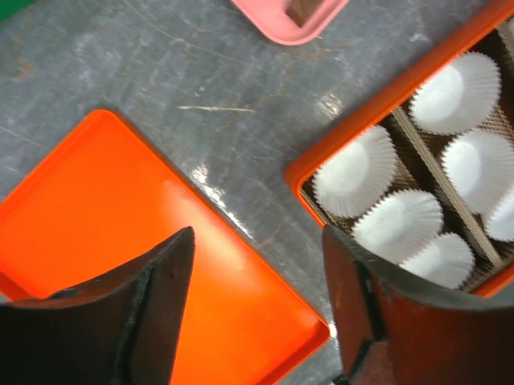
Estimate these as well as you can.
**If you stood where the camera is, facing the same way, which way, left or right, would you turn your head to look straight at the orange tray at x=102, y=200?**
left

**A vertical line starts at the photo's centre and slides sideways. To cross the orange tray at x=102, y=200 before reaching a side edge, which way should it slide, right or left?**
left

